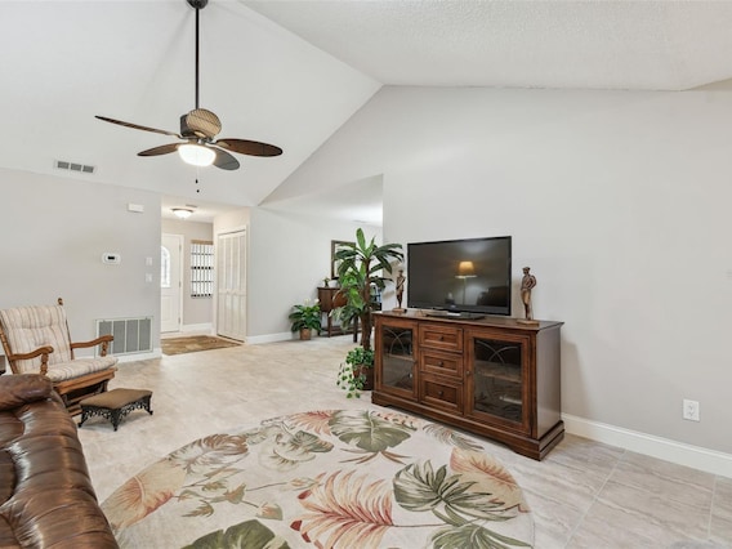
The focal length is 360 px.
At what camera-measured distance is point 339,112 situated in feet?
15.3

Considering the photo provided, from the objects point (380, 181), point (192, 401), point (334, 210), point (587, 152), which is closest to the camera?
point (587, 152)

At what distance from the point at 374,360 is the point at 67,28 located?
390 centimetres

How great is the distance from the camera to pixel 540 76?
9.05 ft

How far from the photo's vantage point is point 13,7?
2.71 m

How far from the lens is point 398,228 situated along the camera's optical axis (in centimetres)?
408

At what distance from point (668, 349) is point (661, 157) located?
131 cm

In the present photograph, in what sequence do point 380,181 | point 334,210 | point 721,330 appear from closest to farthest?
point 721,330, point 380,181, point 334,210

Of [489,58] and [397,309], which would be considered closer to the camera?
[489,58]

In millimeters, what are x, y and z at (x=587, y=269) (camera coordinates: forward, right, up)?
(2822, 1701, 34)

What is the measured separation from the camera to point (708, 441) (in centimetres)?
236

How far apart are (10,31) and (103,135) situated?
138 centimetres

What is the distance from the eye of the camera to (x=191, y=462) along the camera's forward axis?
2.41 meters

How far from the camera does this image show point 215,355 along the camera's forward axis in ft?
18.3

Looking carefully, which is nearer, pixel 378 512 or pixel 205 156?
pixel 378 512

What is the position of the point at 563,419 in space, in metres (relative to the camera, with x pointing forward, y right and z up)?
(2.91, 1.57, -1.15)

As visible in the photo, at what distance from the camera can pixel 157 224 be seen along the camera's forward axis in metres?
5.45

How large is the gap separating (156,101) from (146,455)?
347 centimetres

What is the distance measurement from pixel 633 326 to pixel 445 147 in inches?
88.7

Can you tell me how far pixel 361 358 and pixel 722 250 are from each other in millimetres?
3037

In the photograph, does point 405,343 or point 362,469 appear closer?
point 362,469

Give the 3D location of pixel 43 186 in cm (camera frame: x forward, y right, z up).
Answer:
(451, -406, 111)

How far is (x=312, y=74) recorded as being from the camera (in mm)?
4023
